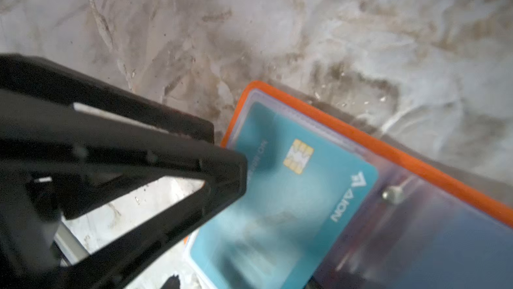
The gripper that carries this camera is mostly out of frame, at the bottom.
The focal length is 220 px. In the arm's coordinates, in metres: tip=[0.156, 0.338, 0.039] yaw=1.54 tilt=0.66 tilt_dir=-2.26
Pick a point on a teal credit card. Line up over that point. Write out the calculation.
Teal credit card: at (291, 212)
Where the gripper would land: (247, 280)
Gap right in the image ≈ 0.020 m
Gap up in the image ≈ 0.033 m
Image right, in the arm's axes = (cos(yaw), sin(yaw)) = (cos(1.54), sin(1.54)) = (0.031, 1.000)
Image up, in the arm's axes = (-sin(yaw), cos(yaw)) = (-1.000, 0.031)
Move = gap right × image right + gap up × image up = 0.020 × (0.031, 1.000) + 0.033 × (-1.000, 0.031) = (-0.032, 0.021) m
Goal = tip + move = (0.156, 0.338) + (-0.032, 0.021) = (0.124, 0.359) m
Length of the move = √((-0.032)² + 0.021²) = 0.038 m
Lined up before the move (within 0.02 m)? 0.038 ≥ 0.02, so no
